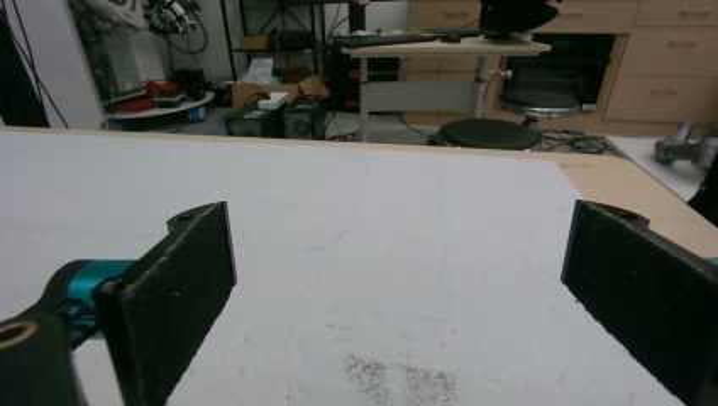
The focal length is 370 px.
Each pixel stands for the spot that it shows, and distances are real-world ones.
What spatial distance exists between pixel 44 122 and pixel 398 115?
2126 millimetres

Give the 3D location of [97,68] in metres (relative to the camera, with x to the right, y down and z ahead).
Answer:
(-1.597, -0.833, 2.235)

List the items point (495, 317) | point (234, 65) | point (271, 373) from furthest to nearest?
1. point (234, 65)
2. point (495, 317)
3. point (271, 373)

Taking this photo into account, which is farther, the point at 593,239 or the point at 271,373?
the point at 271,373

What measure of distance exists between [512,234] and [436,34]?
4.749 ft

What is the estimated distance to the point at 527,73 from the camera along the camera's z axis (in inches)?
93.58

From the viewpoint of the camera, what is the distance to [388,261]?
25.1 cm

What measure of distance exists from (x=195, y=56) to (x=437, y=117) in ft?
6.808

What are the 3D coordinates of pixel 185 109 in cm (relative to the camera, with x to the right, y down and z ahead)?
(-121.8, -67.3, 258.9)

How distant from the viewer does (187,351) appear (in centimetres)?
7.2

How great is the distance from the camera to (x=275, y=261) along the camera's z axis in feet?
0.823

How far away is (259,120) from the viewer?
1525 millimetres

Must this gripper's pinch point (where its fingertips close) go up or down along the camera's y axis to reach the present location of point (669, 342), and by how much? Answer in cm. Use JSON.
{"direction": "down", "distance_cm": 1.8}

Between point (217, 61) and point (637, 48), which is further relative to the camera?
point (217, 61)

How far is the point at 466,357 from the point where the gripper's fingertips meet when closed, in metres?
0.107

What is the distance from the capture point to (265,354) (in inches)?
7.27

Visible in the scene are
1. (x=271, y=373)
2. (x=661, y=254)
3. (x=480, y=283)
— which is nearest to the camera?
(x=661, y=254)

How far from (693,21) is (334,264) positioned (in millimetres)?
2659

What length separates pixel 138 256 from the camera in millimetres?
256

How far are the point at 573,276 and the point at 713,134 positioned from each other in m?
2.905

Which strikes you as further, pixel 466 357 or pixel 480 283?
pixel 480 283

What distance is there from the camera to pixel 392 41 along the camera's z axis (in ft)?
4.626

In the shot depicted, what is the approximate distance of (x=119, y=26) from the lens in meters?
2.278

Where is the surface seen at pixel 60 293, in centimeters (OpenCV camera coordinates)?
(-5.2, 1.6, 6.3)

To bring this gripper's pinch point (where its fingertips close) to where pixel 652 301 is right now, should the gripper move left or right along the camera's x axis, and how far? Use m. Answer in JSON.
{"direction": "right", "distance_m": 0.049}

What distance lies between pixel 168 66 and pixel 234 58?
1.785ft

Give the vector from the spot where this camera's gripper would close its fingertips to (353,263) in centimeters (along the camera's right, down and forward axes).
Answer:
(-1.2, 3.2, 13.7)
